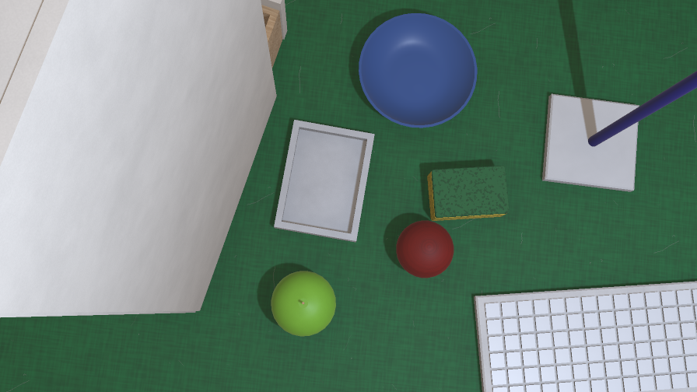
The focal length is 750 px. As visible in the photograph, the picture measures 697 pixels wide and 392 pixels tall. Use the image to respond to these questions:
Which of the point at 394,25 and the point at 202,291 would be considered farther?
the point at 394,25

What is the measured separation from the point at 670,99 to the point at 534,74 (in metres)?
0.244

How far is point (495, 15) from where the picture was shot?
93.7cm

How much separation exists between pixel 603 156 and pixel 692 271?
17.5 cm

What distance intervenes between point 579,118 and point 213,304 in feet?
1.610

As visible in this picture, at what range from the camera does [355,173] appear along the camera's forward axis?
2.938 feet

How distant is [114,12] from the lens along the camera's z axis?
327 mm

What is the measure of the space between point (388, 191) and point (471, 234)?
0.111 m

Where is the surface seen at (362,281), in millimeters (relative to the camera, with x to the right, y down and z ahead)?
(16, 100, 880)

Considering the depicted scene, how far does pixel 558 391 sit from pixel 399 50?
0.445 m

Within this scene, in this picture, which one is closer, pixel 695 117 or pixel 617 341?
pixel 617 341

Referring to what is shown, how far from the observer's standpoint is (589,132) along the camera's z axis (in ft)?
2.968

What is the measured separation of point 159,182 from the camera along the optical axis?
495 mm

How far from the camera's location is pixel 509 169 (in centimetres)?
90.8

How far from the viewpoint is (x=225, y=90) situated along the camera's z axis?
60.9 centimetres

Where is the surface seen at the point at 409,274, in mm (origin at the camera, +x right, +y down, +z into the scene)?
(72, 92, 883)

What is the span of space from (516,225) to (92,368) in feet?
1.707

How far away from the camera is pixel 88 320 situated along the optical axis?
33.77 inches

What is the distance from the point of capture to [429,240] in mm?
825

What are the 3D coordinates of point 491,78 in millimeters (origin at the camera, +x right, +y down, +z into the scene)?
(176, -146, 925)

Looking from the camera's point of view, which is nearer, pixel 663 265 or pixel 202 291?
pixel 202 291
